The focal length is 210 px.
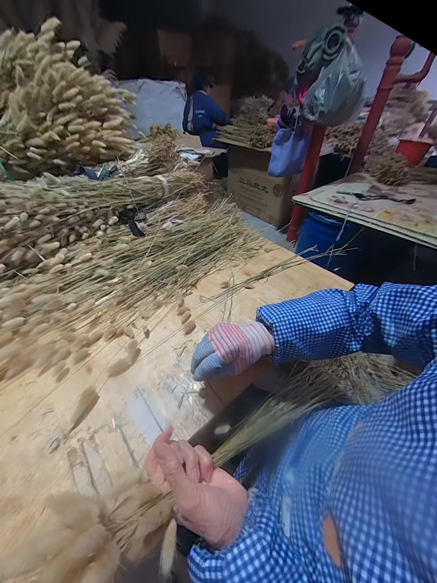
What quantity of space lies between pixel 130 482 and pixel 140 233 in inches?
23.79

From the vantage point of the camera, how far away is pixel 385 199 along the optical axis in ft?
3.72

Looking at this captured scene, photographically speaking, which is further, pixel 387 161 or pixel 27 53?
pixel 387 161

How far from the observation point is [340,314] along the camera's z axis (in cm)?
36.6

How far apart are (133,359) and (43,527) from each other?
224mm

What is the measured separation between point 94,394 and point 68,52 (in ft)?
3.58

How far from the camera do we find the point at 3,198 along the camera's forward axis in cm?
49.3

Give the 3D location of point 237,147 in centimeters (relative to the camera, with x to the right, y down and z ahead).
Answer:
(17.0, -126.3, 188.9)

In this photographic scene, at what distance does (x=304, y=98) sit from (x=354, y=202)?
0.62 metres

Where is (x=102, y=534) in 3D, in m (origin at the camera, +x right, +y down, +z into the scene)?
(-0.083, 0.174, 0.153)

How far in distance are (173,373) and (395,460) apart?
322 millimetres

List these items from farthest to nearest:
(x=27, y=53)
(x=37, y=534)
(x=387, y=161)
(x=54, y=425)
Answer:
(x=387, y=161) → (x=27, y=53) → (x=54, y=425) → (x=37, y=534)

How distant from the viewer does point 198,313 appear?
1.638 ft

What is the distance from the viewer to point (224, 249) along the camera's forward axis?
2.183 ft

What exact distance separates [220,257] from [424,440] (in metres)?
0.55

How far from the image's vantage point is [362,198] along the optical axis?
3.744ft

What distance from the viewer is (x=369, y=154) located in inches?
71.05

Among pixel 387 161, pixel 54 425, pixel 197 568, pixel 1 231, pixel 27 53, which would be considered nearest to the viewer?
pixel 197 568

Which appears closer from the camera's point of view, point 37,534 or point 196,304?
point 37,534

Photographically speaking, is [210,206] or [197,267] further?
[210,206]

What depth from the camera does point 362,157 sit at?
1873 millimetres

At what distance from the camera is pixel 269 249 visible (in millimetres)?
689

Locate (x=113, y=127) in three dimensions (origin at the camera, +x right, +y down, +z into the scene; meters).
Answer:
(-0.349, -0.548, 0.717)
